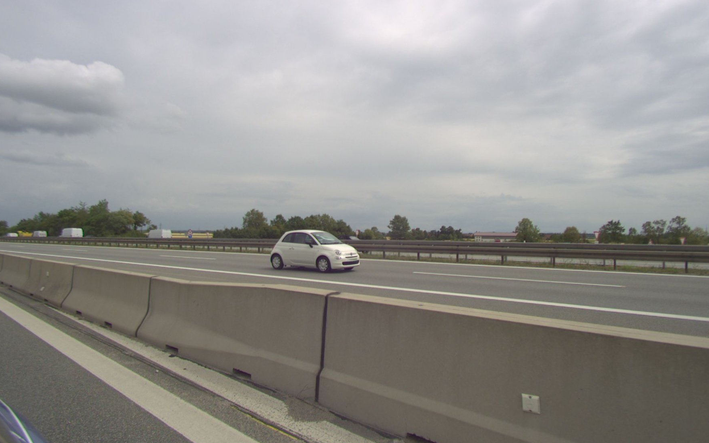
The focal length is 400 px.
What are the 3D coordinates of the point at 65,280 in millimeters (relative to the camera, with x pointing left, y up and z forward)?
(5921, -1183, 7996)

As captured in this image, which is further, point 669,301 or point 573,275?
point 573,275

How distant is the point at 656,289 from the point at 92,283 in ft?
40.5

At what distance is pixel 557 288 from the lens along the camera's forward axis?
33.2 feet

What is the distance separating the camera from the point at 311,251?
1542 cm

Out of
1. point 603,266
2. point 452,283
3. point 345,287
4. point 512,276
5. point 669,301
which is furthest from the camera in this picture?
point 603,266

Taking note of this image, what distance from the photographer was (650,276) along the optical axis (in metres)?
12.7

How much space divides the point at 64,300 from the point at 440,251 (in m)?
14.7

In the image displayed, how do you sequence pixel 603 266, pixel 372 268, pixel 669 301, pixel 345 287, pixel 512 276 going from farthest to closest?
pixel 603 266
pixel 372 268
pixel 512 276
pixel 345 287
pixel 669 301

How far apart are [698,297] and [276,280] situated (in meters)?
10.1

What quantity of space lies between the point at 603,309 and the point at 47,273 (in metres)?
11.5

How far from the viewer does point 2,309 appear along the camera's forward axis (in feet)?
26.0

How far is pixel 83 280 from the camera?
24.0 feet

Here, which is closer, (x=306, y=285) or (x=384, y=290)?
(x=384, y=290)

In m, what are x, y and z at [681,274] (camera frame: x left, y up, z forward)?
(-10.65, -1.67, 13.48)

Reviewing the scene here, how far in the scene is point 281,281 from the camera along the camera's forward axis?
12.0m

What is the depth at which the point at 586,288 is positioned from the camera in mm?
10106

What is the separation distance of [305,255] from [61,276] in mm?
8082

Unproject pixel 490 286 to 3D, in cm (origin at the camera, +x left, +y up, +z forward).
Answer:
(-356, -166, 1067)

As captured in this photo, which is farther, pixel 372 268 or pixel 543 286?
pixel 372 268

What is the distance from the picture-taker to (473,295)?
8950 mm

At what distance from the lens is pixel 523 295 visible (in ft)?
29.3

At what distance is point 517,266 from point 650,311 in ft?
30.7
